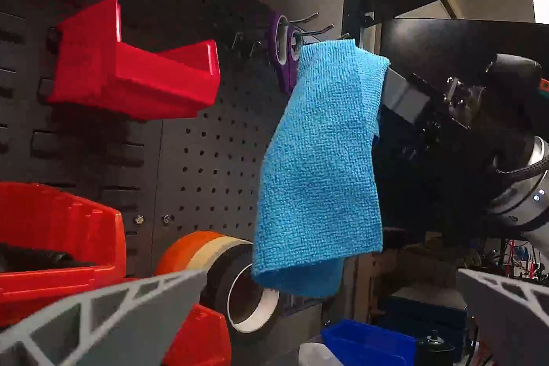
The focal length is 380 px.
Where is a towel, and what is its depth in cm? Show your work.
Pixel: (318, 203)
Edge pixels: (262, 163), (372, 171)
Apparent size = √((372 - 262)² + (171 - 163)²) = 110 px
True size ≈ 6.6 cm
Distance from the camera = focal length · true size / apparent size = 380 · 6.6 / 110 = 22.8 cm
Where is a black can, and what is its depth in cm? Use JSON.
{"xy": [433, 353], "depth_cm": 58.8}
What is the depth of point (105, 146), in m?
0.385
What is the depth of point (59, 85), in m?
0.320
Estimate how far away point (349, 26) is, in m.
0.868
